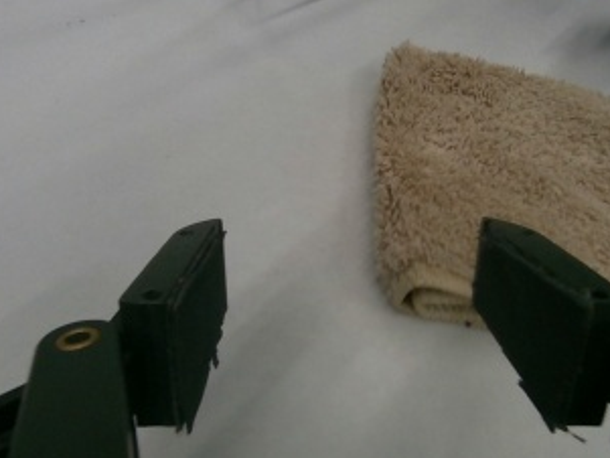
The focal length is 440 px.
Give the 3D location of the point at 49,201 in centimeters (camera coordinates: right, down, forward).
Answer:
(-9.0, -1.0, 15.4)

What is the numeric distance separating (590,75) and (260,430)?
0.263 meters

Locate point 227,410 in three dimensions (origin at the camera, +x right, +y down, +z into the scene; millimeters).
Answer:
(-22, 53, 128)

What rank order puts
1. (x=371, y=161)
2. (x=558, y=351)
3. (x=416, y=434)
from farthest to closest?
(x=371, y=161)
(x=416, y=434)
(x=558, y=351)

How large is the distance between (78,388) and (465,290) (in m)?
0.114

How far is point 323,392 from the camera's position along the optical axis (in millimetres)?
135

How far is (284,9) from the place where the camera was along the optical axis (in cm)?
23.7

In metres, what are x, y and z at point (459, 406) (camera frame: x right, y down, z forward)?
(0.049, 0.056, 0.140)

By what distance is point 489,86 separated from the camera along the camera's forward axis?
20.1cm

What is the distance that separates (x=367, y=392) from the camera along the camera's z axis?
13.8 centimetres

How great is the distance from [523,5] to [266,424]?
0.983 ft

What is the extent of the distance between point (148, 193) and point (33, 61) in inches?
3.43

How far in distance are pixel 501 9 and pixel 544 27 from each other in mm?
29

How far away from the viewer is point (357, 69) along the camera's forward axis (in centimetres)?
22.0

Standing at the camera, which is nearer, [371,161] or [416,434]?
[416,434]

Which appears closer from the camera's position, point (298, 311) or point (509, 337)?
point (509, 337)

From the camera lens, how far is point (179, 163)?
0.564 feet

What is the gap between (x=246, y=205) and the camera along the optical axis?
16.7cm

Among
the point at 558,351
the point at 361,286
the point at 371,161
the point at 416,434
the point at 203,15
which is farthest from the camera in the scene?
the point at 203,15

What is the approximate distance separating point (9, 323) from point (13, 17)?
0.151m

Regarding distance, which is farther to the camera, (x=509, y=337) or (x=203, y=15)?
(x=203, y=15)

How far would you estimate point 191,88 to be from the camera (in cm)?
19.5

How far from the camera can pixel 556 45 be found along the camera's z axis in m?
0.264
